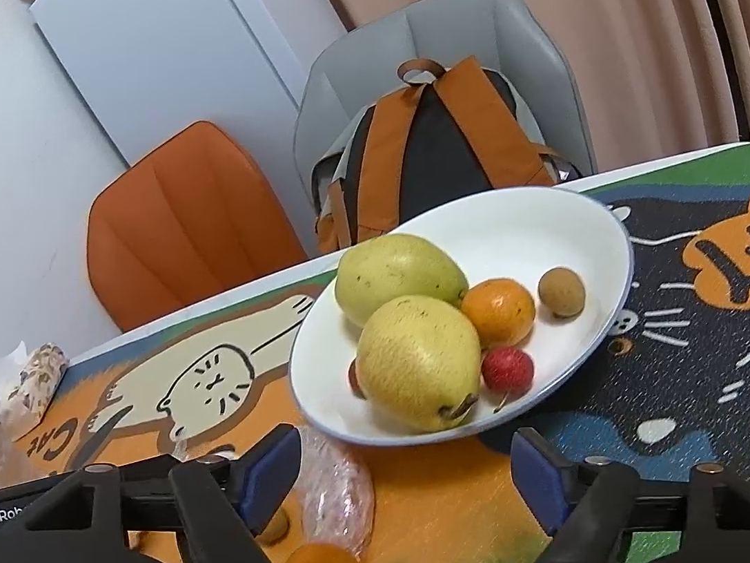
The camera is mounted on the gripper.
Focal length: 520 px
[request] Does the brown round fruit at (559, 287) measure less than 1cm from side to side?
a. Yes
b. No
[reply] b.
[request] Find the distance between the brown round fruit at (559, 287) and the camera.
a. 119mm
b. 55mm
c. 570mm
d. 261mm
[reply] d.
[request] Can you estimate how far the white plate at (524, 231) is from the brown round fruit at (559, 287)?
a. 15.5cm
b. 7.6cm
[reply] b.
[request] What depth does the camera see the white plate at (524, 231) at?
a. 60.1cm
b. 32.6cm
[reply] b.
